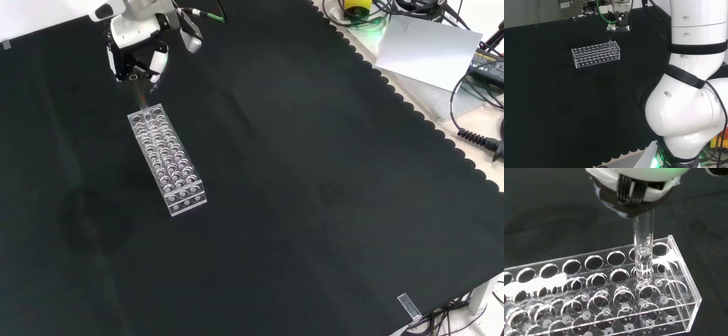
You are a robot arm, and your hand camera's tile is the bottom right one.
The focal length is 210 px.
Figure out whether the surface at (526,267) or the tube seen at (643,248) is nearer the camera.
tube seen at (643,248)
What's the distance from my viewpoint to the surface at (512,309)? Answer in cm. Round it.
21
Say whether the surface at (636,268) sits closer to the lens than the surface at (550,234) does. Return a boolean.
True
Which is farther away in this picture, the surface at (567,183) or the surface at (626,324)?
surface at (567,183)
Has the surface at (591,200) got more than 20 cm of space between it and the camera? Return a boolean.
True
